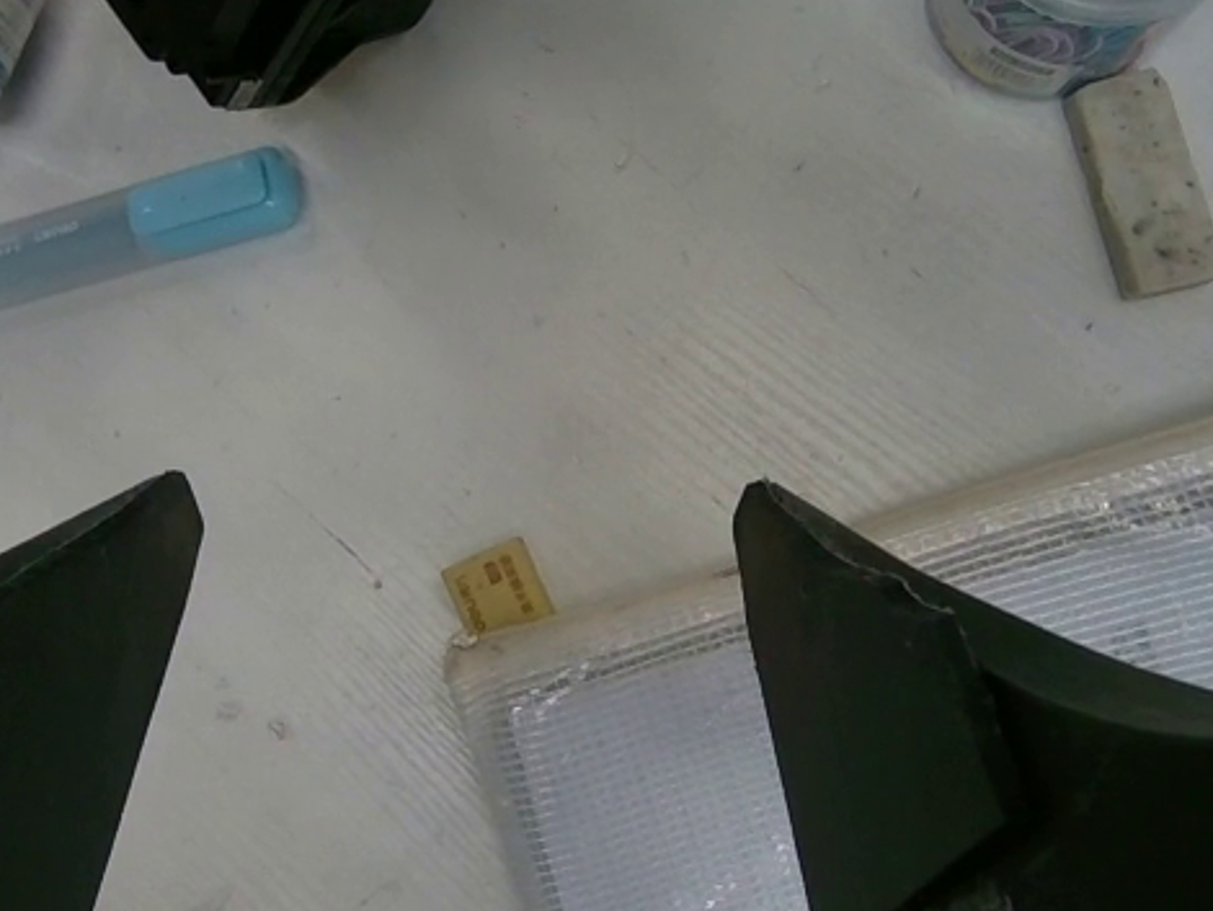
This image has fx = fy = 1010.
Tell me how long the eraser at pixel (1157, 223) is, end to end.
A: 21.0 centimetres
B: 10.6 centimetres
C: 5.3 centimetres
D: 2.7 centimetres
C

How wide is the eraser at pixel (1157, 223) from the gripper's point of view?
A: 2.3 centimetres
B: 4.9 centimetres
A

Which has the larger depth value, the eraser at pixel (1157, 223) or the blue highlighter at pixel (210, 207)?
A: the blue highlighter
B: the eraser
A

